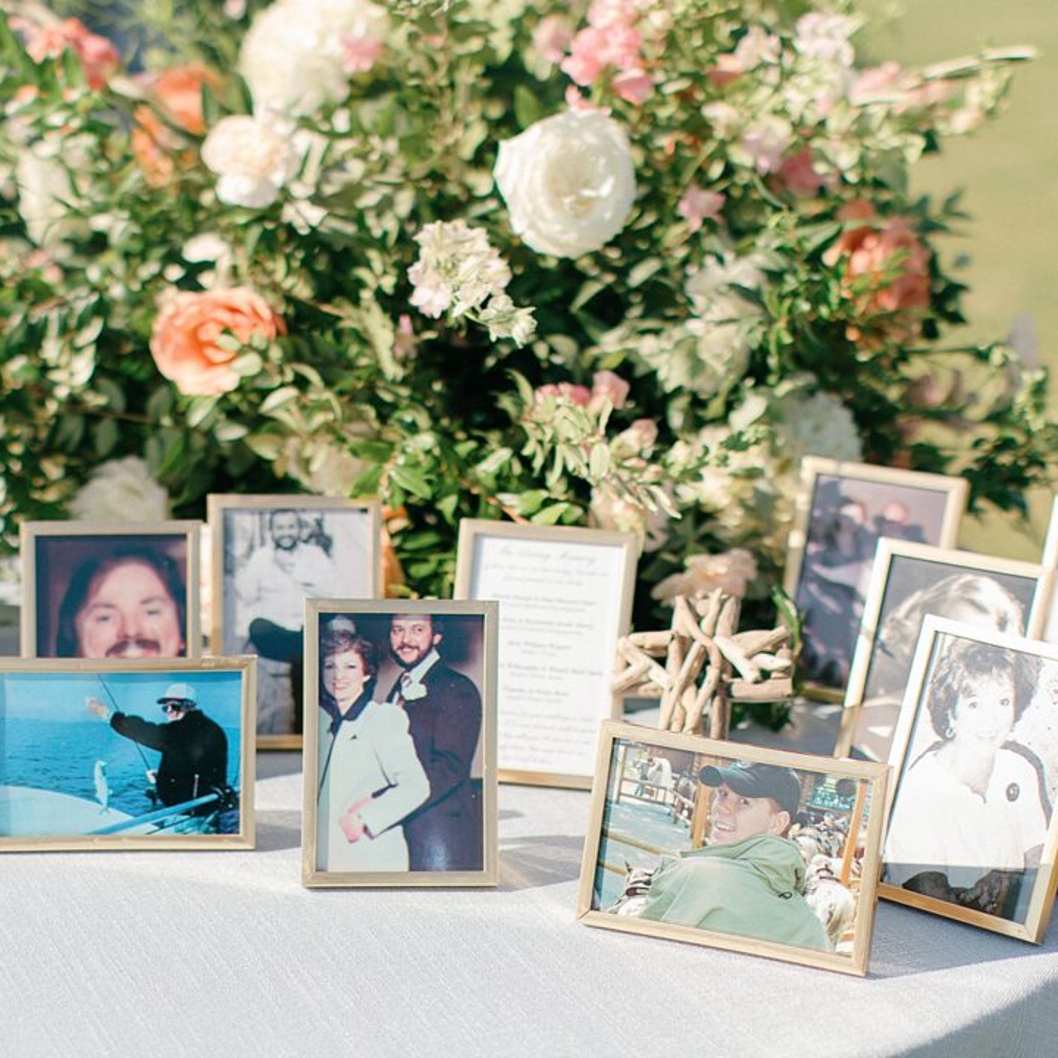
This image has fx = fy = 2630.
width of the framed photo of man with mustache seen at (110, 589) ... 0.4 ft.
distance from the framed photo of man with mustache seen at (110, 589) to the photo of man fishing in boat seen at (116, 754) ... 0.6 ft.
